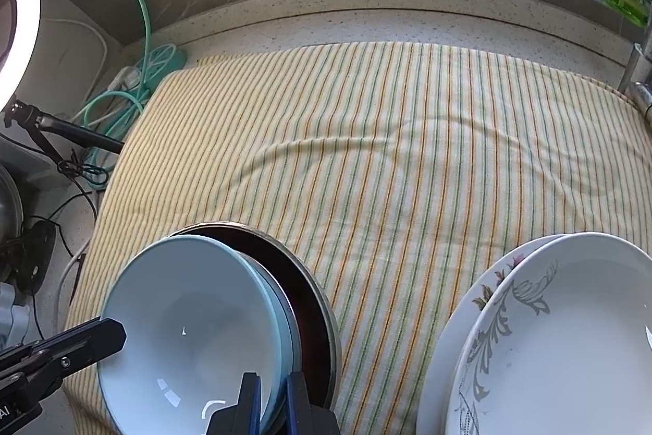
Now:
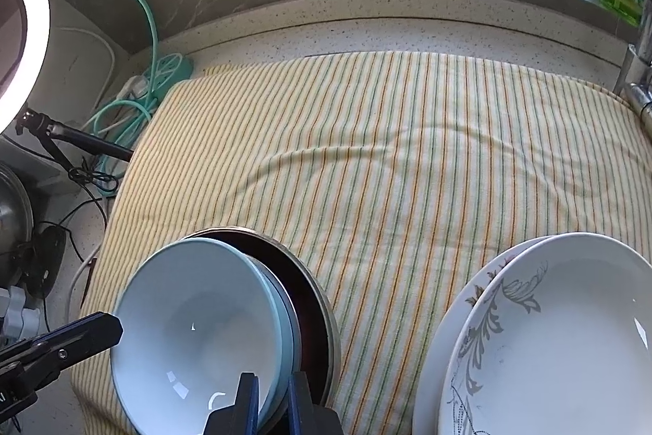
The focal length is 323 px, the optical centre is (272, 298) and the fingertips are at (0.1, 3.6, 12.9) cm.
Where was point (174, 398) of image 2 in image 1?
[165, 406]
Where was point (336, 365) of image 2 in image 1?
[336, 367]
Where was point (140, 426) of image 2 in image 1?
out of view
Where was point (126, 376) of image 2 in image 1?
[114, 378]
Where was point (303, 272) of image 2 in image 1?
[300, 269]
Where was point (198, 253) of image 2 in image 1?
[190, 252]
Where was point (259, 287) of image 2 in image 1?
[255, 287]
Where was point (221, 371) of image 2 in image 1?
[214, 378]
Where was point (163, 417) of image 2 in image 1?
[154, 425]
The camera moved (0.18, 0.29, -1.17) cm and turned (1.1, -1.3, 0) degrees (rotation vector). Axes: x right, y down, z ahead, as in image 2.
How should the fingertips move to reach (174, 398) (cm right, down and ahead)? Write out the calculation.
Match in image 1: (165, 406)
Lens distortion: too large to triangulate
Depth by eye ~ 17.1 cm
Right of the camera ~ -5.5 cm
Down from the camera ~ 5.7 cm
Offset = (right, down, depth) - fingertips = (-5.5, 5.7, 17.1) - (0.1, 3.6, 12.9) = (-5.6, 2.1, 4.2) cm
Between the fingers? no
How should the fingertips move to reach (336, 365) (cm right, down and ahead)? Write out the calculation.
Match in image 1: (336, 367)
Lens distortion: small
With the camera's turn undone = (336, 367) rotated by (-1.1, 1.3, 0) degrees = (344, 374)
Shift in y = 374 - 365 = 9 px, too small to triangulate
Depth by eye ~ 14.1 cm
Right of the camera = (x - centre x) * depth / focal length = (336 - 272) * 14.1 / 323 = 2.8 cm
Down from the camera = (y - centre y) * depth / focal length = (365 - 298) * 14.1 / 323 = 2.9 cm
Offset = (right, down, depth) - fingertips = (2.8, 2.9, 14.1) - (0.1, 3.6, 12.9) = (2.7, -0.7, 1.2) cm
Between the fingers? maybe
